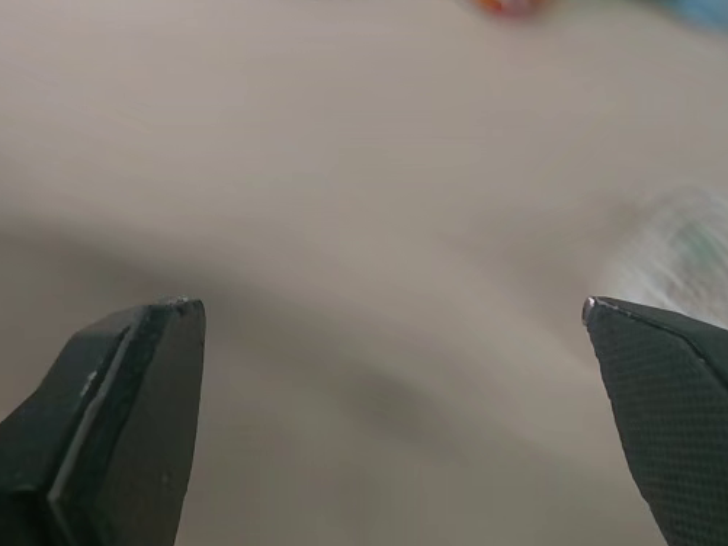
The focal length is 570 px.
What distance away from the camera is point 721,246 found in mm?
189

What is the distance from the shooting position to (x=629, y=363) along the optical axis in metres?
0.089

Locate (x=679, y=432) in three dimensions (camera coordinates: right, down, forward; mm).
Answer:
(41, 21, 76)

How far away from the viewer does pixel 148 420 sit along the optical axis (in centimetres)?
6.8

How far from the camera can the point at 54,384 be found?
6.4cm

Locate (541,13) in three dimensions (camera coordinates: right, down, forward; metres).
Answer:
(0.114, -0.166, 0.364)

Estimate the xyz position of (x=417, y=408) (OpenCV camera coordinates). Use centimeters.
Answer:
(1.3, 3.3, 14.2)

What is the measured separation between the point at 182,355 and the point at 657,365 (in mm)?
68

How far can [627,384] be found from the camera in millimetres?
89

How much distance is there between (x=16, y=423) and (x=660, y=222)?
0.655 ft

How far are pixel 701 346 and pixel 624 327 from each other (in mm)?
17

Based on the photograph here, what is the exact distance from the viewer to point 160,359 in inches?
2.86

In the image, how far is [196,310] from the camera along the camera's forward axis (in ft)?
0.310

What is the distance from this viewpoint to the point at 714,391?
0.069 meters

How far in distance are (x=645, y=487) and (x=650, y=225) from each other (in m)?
0.136

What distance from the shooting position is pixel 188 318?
8.8cm
